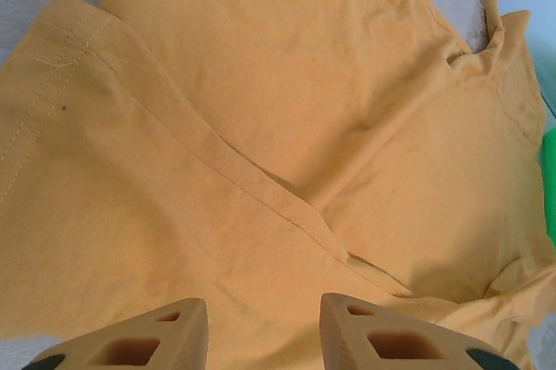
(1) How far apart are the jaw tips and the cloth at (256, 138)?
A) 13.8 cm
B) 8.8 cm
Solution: A
